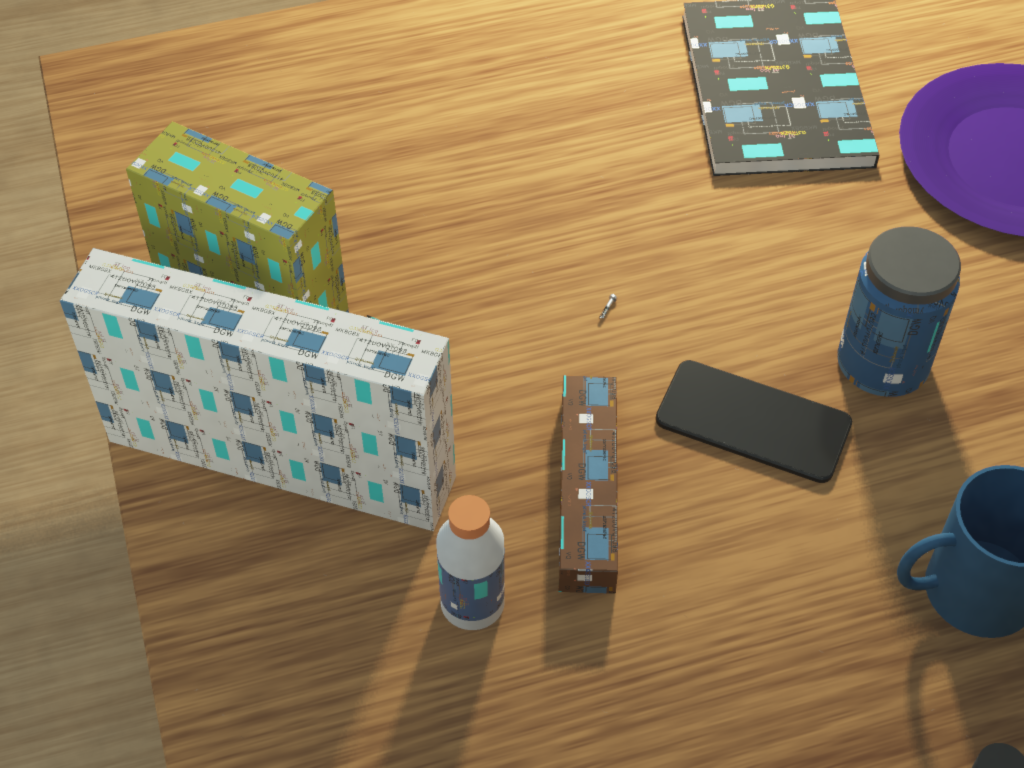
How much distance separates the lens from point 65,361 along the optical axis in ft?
7.08

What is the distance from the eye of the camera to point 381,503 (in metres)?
1.28

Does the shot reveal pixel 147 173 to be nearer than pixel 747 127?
Yes

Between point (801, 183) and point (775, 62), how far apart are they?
152mm

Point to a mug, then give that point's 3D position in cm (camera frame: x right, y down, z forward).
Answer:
[967,569], at (34.0, 13.8, 118.4)

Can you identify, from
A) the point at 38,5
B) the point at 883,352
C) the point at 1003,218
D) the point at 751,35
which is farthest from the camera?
the point at 38,5

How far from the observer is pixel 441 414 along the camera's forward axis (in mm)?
1215

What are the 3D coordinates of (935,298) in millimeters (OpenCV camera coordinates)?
(339, -68, 1272)

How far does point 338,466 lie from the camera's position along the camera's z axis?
126.0cm

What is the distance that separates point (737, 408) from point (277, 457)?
1.286ft

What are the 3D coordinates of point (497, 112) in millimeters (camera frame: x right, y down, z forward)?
(-14, -271, 1586)

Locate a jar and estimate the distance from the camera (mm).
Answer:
(899, 311), 1280 mm

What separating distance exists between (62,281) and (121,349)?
107.8 cm

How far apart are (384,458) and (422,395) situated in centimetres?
10.4

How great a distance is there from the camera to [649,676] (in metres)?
1.22

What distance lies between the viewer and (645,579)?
126.8 cm

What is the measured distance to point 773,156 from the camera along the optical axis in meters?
1.52

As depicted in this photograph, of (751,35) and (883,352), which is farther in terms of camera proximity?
(751,35)

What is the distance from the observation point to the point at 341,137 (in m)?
1.56
